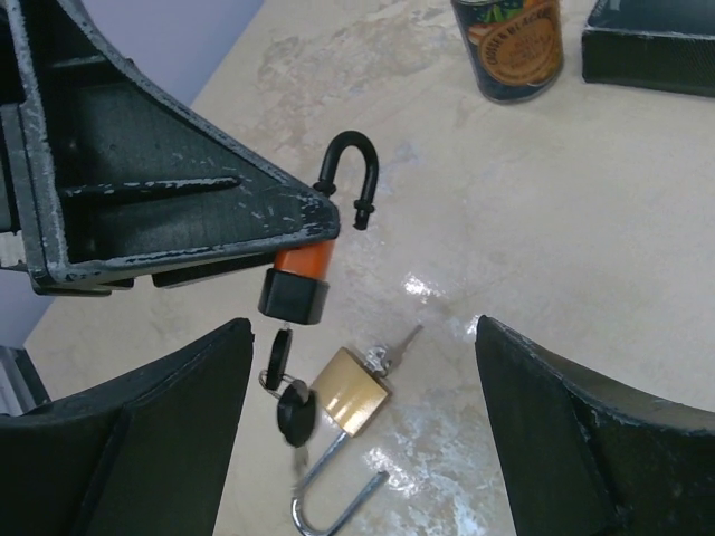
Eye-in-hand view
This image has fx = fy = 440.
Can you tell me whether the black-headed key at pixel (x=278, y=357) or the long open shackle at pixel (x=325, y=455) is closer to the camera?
The black-headed key, I think.

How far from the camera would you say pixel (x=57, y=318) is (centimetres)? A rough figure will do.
Approximately 58 cm.

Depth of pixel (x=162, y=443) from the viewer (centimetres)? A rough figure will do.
Estimated at 8 cm.

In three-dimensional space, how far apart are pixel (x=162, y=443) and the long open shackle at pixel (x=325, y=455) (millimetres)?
Approximately 283 mm.

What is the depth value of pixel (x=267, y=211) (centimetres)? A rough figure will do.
About 14 cm.

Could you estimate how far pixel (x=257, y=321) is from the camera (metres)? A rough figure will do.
0.42 m or so.

